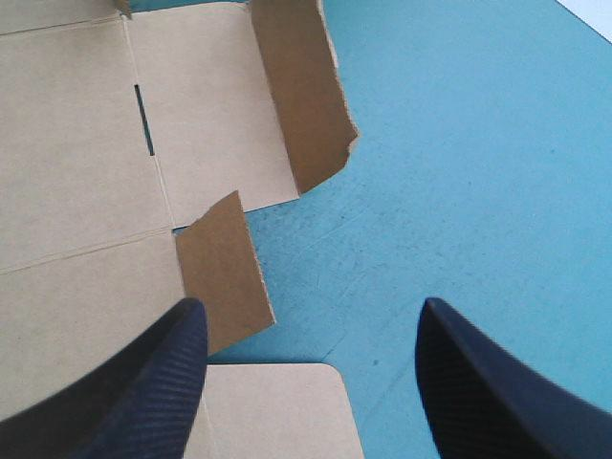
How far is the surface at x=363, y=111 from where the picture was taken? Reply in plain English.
The camera is 408 mm from the surface at x=363, y=111.

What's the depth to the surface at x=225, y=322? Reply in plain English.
Depth: 309 mm.

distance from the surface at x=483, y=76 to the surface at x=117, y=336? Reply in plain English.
I'd say 376 mm.

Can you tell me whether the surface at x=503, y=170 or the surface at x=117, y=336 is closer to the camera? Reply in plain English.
That's the surface at x=117, y=336.

